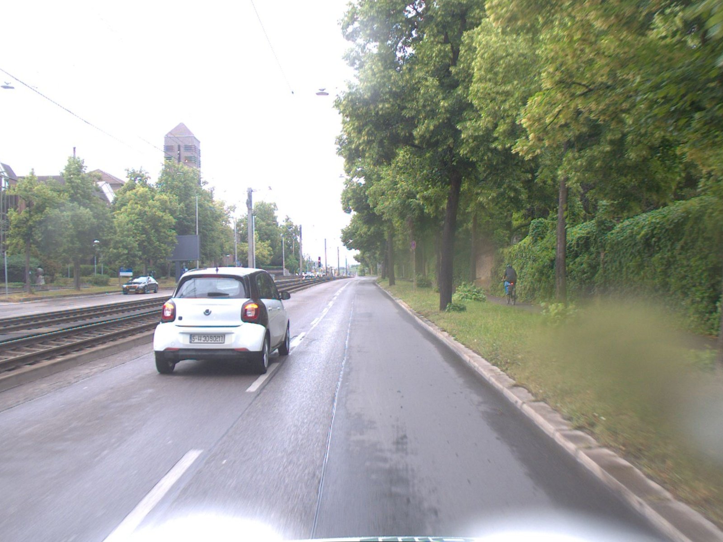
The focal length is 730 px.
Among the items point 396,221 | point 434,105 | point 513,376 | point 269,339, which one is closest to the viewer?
point 513,376

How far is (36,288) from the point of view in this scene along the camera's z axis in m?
59.8

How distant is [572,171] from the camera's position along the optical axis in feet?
47.7

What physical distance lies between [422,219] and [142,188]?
149 feet

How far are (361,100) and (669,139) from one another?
8690 millimetres

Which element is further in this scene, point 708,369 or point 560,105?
point 560,105

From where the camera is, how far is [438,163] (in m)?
20.2

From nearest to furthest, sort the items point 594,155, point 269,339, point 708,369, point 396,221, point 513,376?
point 708,369 < point 513,376 < point 269,339 < point 594,155 < point 396,221

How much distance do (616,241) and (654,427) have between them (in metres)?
15.8

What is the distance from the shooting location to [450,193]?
83.4ft

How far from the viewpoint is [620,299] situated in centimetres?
2078

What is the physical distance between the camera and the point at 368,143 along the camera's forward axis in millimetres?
20596

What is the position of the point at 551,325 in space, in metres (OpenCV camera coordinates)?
(4.06, 1.11, 15.53)

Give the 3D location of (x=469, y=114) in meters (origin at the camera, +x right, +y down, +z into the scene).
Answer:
(2.85, -3.93, 19.16)

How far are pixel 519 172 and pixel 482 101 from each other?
3.07 m

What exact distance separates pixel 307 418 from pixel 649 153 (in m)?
11.3

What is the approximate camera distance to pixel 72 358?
1173 centimetres

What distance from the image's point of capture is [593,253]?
77.5 ft

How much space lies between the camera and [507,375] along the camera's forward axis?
997 cm

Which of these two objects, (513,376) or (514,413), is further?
(513,376)

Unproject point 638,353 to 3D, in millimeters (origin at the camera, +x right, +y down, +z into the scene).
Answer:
(3907, 1110, 10214)

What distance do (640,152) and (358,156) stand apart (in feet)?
39.0

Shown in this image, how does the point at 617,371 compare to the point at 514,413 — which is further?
the point at 617,371
